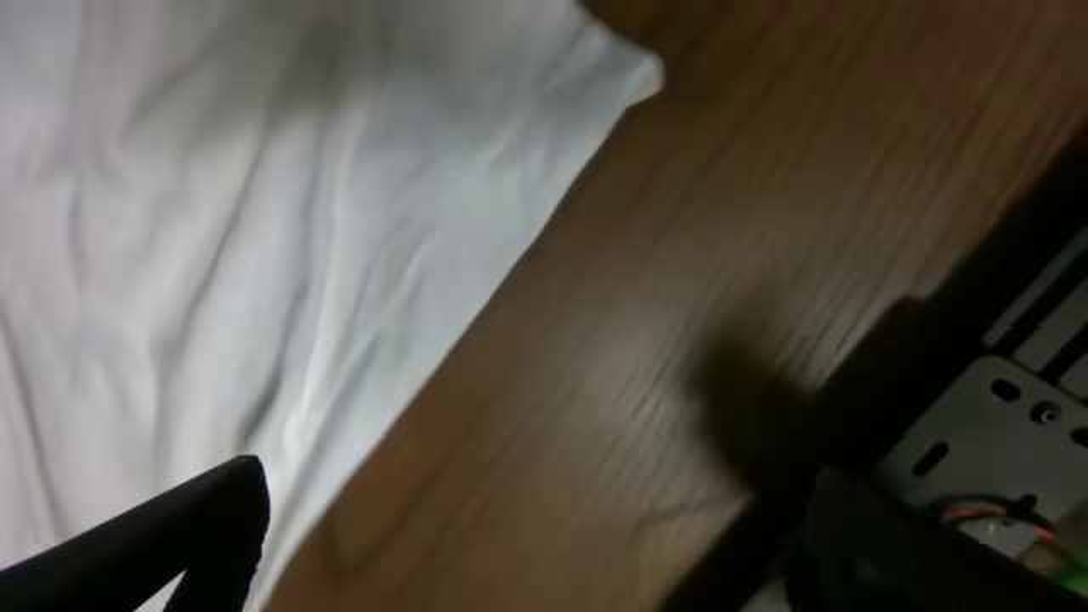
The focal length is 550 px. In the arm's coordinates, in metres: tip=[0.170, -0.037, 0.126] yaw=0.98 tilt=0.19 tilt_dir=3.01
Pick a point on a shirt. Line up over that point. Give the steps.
Shirt: pixel (255, 221)
Where the gripper would land: (570, 303)
Offset right in the image ≈ -0.132 m
Offset up in the image ≈ 0.033 m
Image right, in the arm's axes = (cos(yaw), sin(yaw)) = (cos(0.98), sin(0.98)) = (0.557, 0.830)
Image up, in the arm's axes = (-sin(yaw), cos(yaw)) = (-0.830, 0.557)
Move = offset right × image right + offset up × image up = -0.132 × (0.557, 0.830) + 0.033 × (-0.830, 0.557) = (-0.101, -0.091) m
New position = tip + move = (0.170, -0.037) + (-0.101, -0.091) = (0.069, -0.128) m
Distance to move = √((-0.101)² + (-0.091)²) = 0.136 m
Lined up to begin with (within 0.02 m)? 0.136 ≥ 0.02, so no
